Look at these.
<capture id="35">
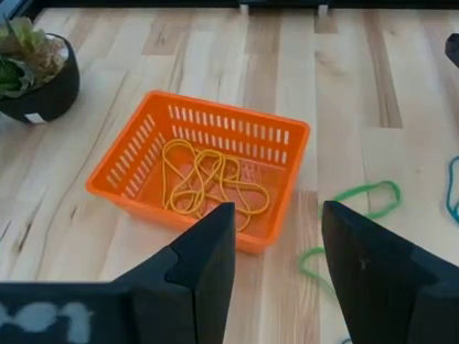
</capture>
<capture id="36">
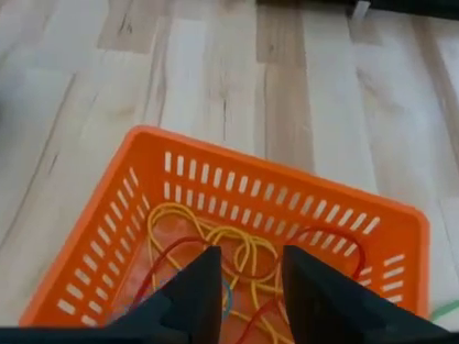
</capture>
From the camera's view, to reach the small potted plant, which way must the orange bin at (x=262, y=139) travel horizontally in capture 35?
left
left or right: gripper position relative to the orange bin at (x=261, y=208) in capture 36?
left
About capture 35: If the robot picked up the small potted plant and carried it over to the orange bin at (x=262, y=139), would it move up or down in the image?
down
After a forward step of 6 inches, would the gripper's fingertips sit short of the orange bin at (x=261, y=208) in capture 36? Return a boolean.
false
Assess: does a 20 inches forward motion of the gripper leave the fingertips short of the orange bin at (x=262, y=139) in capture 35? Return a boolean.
false
